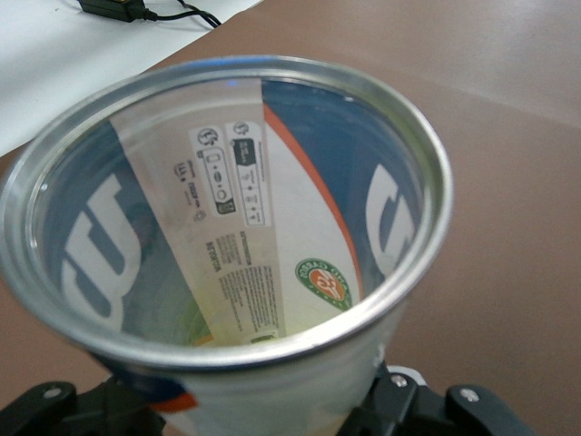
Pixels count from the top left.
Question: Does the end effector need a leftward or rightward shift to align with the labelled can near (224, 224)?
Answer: left

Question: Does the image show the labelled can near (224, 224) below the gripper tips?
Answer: no

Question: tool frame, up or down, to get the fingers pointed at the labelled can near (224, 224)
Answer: up

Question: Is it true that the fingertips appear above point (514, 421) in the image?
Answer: yes

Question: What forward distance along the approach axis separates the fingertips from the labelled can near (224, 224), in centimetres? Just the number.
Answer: 0.8

